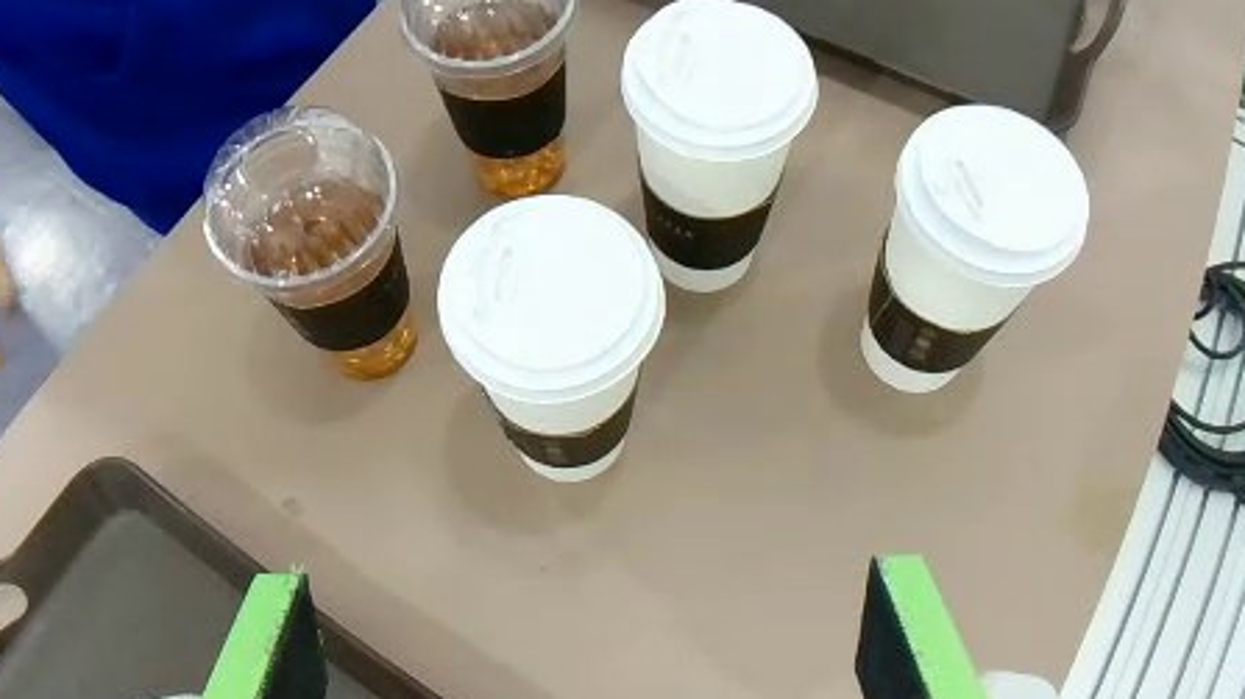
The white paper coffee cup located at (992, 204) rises 16.9 centimeters from the table.
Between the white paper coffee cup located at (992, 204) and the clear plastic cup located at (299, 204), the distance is 30.6 centimeters.
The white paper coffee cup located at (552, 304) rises 17.0 centimeters from the table.
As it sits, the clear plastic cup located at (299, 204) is 16.8 centimeters tall.
